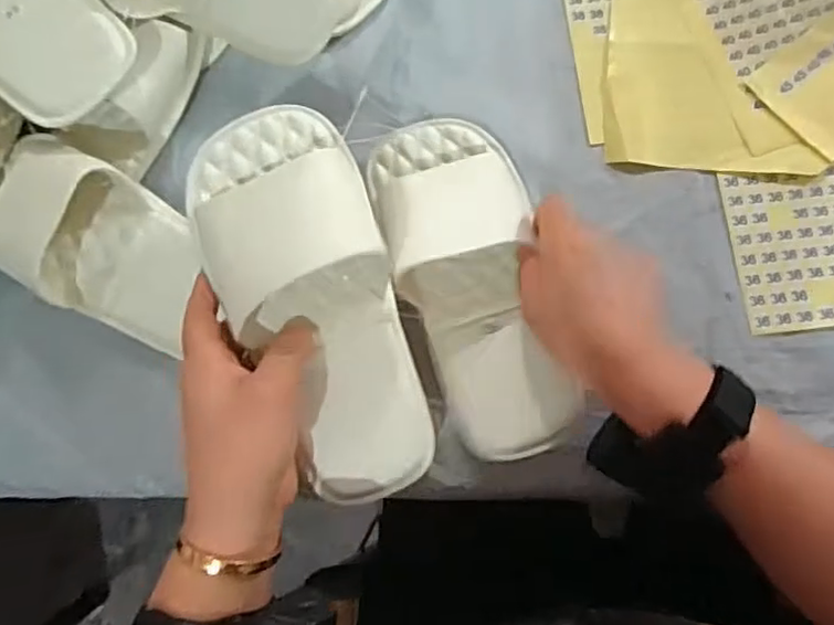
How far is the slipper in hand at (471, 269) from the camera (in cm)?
43.5
